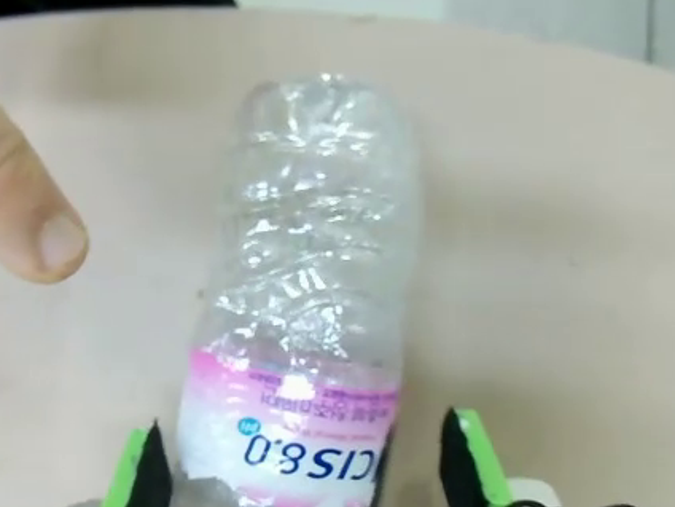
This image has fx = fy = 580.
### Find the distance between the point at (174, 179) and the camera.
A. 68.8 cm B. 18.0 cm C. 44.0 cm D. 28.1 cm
B.

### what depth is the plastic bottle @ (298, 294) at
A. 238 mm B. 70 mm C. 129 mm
C.

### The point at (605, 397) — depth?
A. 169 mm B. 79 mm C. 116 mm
A.

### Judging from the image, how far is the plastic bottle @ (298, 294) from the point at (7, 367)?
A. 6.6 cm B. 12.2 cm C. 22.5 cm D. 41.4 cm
B.

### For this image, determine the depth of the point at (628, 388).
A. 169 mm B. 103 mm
A.

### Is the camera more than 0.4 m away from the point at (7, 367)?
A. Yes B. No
B.

